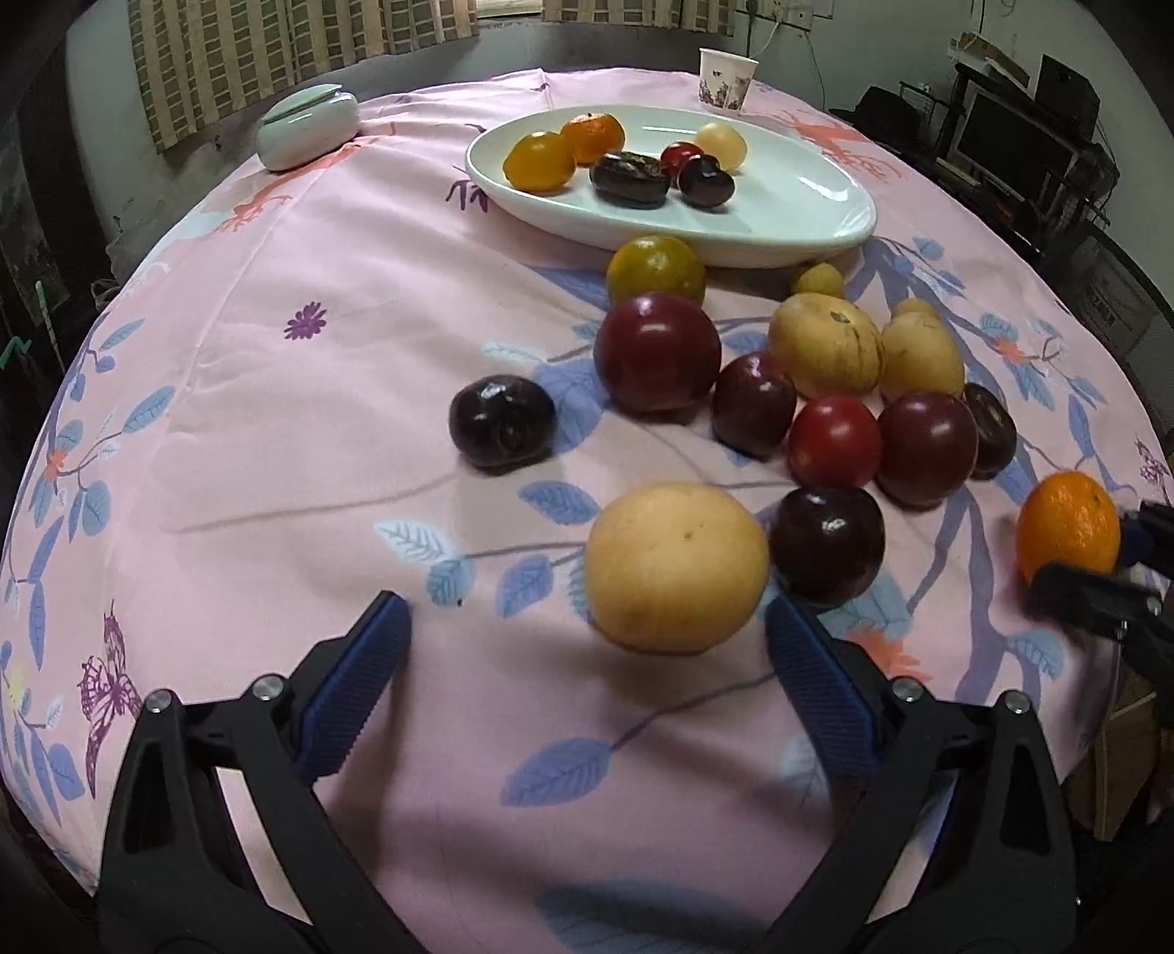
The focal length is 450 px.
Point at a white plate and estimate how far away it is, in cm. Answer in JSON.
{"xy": [797, 207], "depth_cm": 24.0}
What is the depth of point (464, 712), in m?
0.096
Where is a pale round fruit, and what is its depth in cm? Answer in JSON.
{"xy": [674, 561], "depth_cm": 9.4}
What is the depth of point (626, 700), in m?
0.098
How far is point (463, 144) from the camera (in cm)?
31.9
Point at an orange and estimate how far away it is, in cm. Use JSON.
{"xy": [593, 133], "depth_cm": 24.0}
